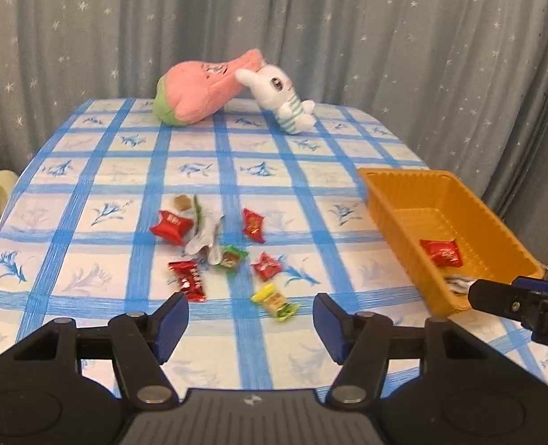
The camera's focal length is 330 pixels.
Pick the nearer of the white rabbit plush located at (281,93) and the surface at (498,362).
the surface at (498,362)
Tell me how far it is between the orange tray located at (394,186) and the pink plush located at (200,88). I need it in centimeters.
roughly 39.9 centimeters
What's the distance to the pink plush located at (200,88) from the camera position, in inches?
roughly 23.4 inches
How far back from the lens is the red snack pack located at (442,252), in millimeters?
roughly 417 millimeters
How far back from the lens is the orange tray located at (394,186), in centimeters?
roughly 51.0 centimeters
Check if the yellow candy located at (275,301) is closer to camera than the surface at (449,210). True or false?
true
